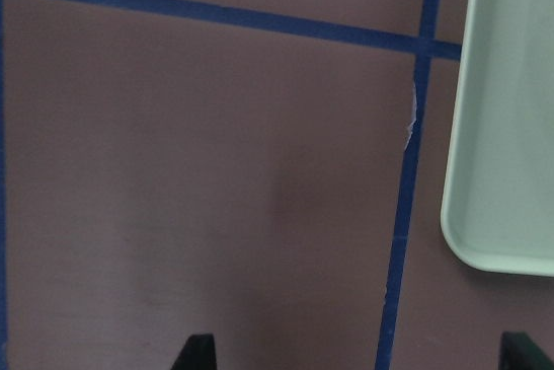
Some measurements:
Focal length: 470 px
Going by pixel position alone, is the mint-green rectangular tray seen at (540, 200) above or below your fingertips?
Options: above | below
above
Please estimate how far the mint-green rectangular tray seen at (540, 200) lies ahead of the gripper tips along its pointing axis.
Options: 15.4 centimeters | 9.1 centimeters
15.4 centimeters
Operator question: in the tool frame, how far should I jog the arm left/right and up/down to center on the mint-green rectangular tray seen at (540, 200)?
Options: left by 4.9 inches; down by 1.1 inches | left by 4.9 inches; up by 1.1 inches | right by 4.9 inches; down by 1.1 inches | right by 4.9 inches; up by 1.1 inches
right by 4.9 inches; up by 1.1 inches
